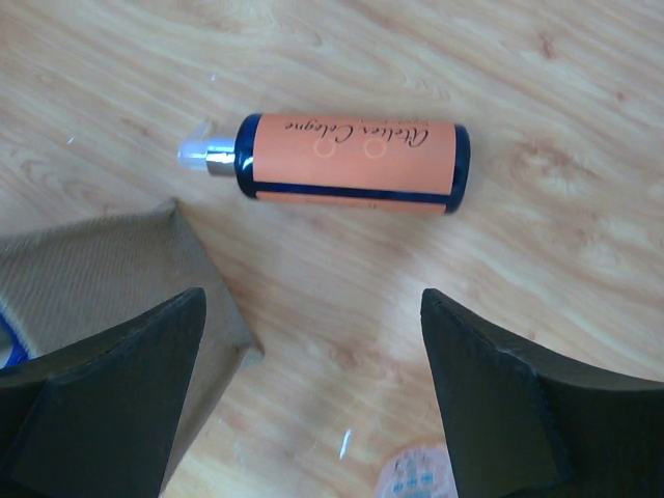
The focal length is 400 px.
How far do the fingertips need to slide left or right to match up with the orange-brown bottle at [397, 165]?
Right: 4.5 cm

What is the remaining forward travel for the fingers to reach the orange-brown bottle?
About 10.2 cm

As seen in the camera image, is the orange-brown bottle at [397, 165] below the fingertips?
No

